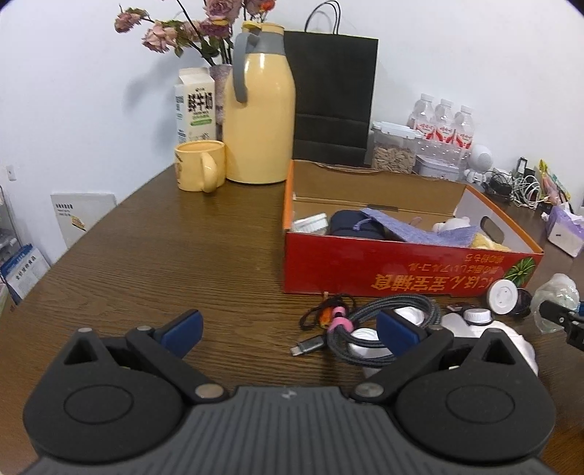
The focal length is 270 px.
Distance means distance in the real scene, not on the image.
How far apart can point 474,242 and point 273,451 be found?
313 millimetres

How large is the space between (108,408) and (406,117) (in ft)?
2.552

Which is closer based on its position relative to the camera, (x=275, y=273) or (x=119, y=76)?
(x=275, y=273)

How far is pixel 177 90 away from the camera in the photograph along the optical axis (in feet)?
1.593

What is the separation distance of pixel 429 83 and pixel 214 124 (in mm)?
560

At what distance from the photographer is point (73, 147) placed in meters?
0.725

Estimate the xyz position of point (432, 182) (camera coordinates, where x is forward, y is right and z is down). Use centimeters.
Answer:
(41.5, 24.5, -10.7)

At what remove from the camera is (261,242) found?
0.341m

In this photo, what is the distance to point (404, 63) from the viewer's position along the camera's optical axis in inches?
21.45

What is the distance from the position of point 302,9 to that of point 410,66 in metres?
0.313

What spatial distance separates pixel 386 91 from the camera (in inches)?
23.43

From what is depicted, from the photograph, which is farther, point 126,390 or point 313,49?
point 313,49

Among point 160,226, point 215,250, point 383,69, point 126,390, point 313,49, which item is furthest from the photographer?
point 383,69

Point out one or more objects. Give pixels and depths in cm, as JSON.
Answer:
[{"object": "wooden table", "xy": [164, 255], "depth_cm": 30.4}]

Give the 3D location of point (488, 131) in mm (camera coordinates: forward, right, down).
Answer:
(599, 587, -334)

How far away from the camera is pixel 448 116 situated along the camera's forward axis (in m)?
0.586

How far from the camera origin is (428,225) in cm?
40.9

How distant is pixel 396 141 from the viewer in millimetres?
544
